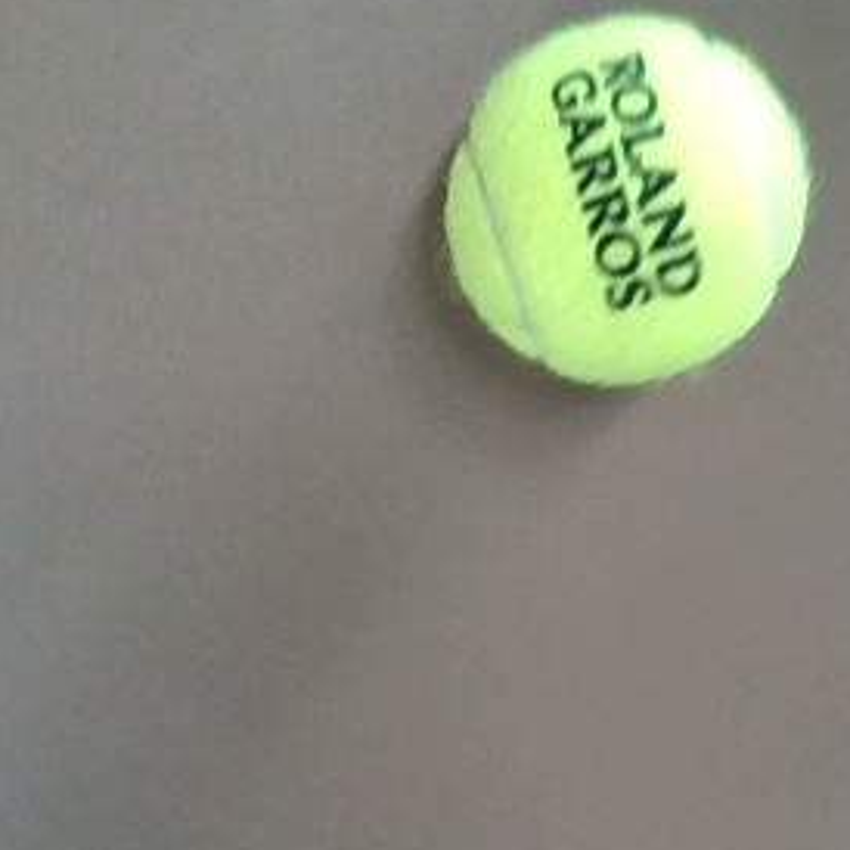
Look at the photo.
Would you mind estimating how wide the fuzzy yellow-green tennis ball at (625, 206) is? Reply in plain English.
Somewhere near 64 mm.
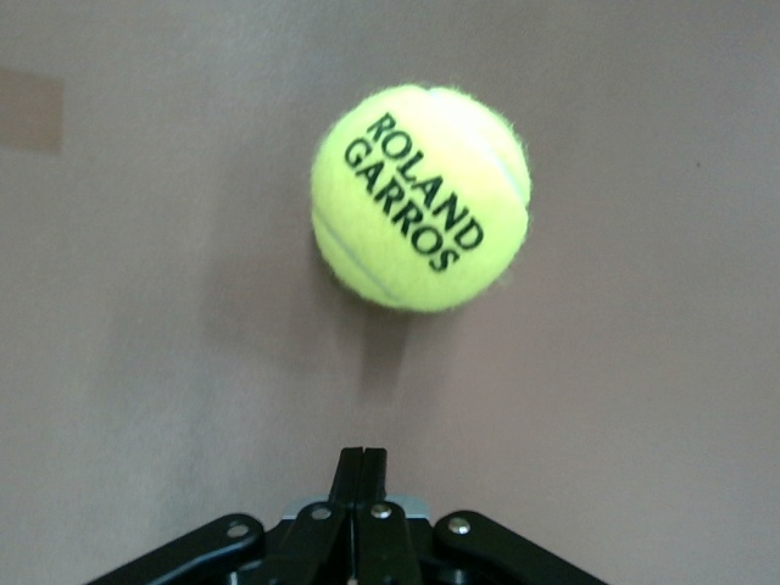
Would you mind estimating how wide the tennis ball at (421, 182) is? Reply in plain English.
Somewhere near 62 mm.
